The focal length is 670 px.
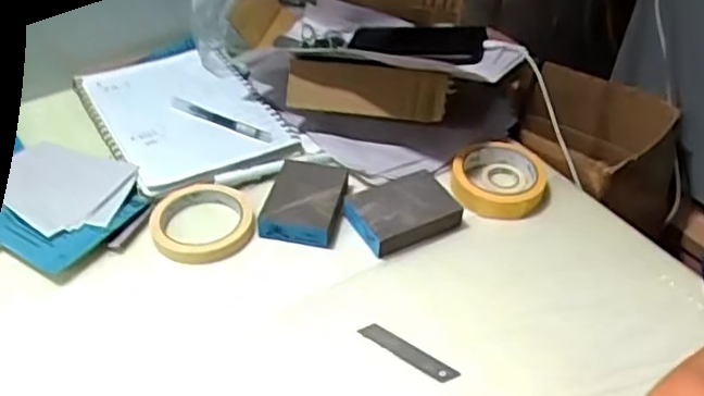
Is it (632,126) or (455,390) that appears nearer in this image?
(455,390)

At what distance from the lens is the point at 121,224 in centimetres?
65.6

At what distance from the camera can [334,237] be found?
65.8 cm

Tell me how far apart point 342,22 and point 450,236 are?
352 mm

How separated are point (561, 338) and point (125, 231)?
41.8 cm

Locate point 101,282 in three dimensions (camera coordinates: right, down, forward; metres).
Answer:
(-0.233, 0.078, 0.619)

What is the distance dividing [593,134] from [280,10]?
1.418 ft

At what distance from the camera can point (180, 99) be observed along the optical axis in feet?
2.574

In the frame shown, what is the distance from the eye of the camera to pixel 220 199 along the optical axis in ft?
2.264

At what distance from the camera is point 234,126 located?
762mm

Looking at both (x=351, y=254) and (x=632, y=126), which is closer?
(x=351, y=254)

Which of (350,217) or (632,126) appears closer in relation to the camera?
(350,217)

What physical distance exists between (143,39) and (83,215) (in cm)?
37.1

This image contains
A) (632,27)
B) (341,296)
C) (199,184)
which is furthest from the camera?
(632,27)

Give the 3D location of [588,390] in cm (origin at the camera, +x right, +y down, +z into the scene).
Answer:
(19.3, 15.7, 54.5)

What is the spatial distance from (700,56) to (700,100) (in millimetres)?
58

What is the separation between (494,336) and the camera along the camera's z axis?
0.582 metres

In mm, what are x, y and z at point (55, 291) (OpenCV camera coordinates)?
(-273, 86, 613)

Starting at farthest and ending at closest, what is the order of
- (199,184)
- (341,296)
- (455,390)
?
(199,184)
(341,296)
(455,390)

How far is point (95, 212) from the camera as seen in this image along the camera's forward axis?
0.670 metres

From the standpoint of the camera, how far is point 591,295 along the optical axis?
0.611 m

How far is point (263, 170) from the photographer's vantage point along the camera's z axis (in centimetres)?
71.4

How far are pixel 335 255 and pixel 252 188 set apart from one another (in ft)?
0.428
